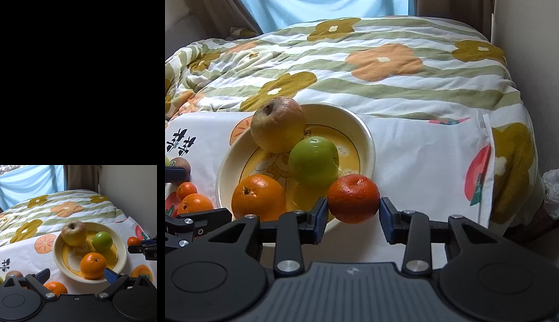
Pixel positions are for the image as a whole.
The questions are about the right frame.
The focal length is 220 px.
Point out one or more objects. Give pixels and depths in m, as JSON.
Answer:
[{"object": "printed cloth", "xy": [422, 150], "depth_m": 0.262}, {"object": "darker tangerine", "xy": [353, 199], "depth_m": 0.134}]

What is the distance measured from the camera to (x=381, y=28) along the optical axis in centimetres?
90.1

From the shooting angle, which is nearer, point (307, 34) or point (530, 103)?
point (530, 103)

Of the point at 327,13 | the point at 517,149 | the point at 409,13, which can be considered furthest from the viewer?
the point at 327,13

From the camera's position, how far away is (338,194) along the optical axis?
0.136 meters

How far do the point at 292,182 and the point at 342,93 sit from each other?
1.507 ft

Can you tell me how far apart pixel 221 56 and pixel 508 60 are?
1610 mm

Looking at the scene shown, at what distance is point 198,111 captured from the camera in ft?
2.574

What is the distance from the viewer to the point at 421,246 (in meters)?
0.071

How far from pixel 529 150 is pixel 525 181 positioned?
0.077 metres

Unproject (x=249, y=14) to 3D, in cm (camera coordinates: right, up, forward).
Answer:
(-87.9, 114.3, 127.3)

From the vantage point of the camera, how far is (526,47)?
639 millimetres

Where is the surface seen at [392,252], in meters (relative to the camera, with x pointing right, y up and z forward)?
(0.030, -0.088, 0.196)

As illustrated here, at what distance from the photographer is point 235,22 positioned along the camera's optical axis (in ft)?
4.311

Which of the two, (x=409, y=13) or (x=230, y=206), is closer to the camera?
(x=230, y=206)

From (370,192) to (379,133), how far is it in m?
0.163

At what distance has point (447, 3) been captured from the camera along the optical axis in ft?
3.196

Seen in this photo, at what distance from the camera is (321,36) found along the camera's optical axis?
969 millimetres
